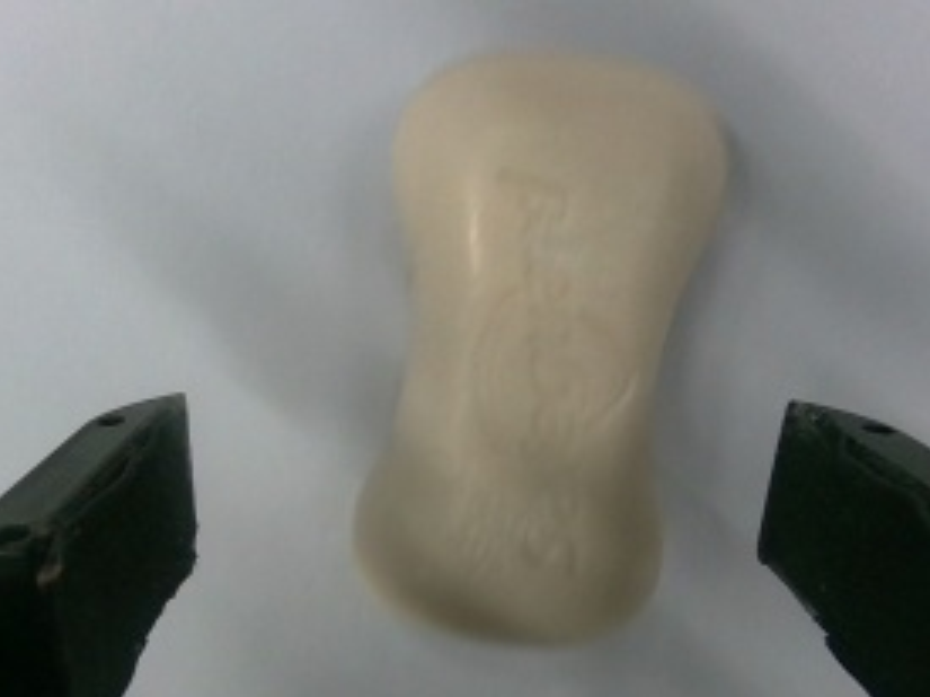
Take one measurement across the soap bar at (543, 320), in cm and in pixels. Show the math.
True size ≈ 8.8 cm
Endpoints: (510, 637), (572, 58)
Size in the image = sqrt((572 - 510)^2 + (637 - 58)^2) = 582 px
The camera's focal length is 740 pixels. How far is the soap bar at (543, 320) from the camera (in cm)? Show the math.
Depth = focal length * true size / size in the image = 740 * 8.8 / 582 = 11.2 cm
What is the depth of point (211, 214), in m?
0.14
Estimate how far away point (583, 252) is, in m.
0.10
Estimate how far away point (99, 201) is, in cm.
13.6
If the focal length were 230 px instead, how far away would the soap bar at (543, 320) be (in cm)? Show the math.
Depth = focal length * true size / size in the image = 230 * 8.8 / 582 = 3.5 cm
